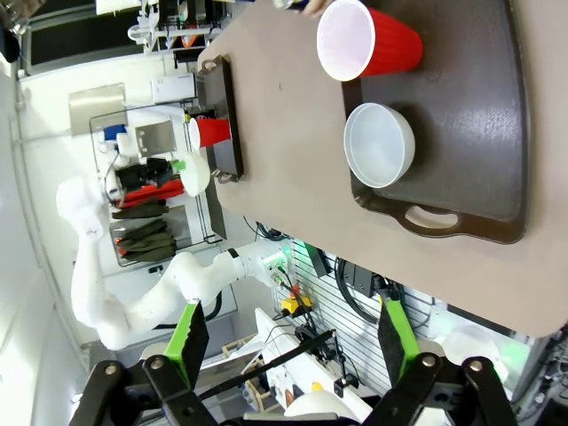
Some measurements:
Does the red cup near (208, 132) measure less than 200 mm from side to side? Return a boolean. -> True
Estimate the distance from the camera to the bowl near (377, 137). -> 451 mm.
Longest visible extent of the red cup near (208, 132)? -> 128 mm.
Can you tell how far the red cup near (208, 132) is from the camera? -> 906 mm.
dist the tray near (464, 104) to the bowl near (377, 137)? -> 150 mm.
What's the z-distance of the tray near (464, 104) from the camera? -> 322 mm.
